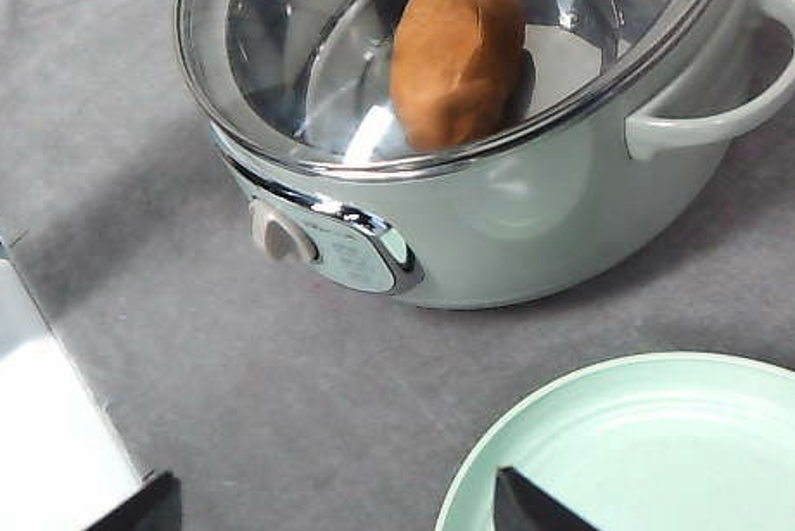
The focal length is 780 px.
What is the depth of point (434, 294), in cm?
35.8
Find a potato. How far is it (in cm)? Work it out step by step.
Location: (460, 30)
Edges: (394, 51), (521, 64)
Apparent size = √((521 - 394)² + (64 - 51)²) = 128 px
Actual size ≈ 6.1 cm
Distance from the camera = focal length × actual size / apparent size = 780 × 6.1 / 128 = 37.2 cm
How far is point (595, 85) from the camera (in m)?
0.27
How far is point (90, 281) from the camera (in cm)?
50.9
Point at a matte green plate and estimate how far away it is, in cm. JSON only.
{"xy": [725, 467], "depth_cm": 32.2}
